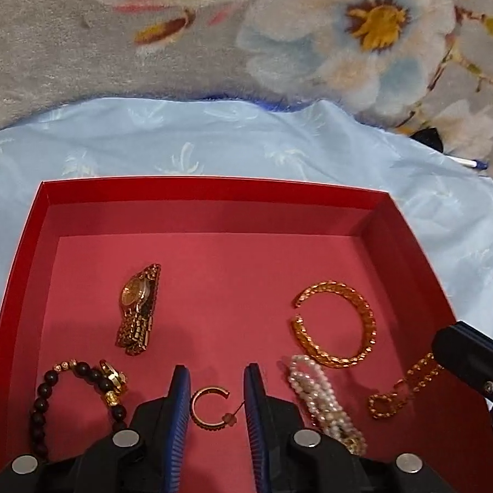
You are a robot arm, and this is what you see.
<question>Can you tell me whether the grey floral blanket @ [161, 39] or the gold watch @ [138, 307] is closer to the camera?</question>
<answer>That's the gold watch.</answer>
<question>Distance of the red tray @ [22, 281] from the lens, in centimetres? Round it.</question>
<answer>I'd estimate 15 cm.</answer>
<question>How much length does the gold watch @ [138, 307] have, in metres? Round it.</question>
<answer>I'd say 0.05 m.</answer>
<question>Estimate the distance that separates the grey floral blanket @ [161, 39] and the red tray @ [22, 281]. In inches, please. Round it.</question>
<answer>approx 9 in</answer>
